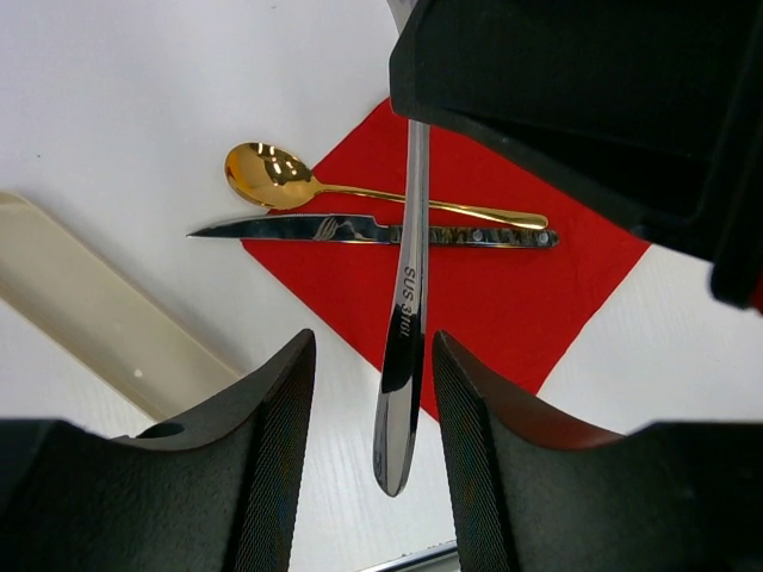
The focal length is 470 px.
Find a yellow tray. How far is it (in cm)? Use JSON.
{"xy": [56, 283], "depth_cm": 25.8}
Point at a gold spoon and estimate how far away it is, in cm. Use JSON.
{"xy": [264, 173], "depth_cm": 26.7}
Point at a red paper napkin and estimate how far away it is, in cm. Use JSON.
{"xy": [518, 306], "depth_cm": 30.7}
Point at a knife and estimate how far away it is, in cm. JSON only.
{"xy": [359, 229], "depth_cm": 29.1}
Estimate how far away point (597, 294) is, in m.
0.318
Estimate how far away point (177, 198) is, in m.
0.277
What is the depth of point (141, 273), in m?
0.270
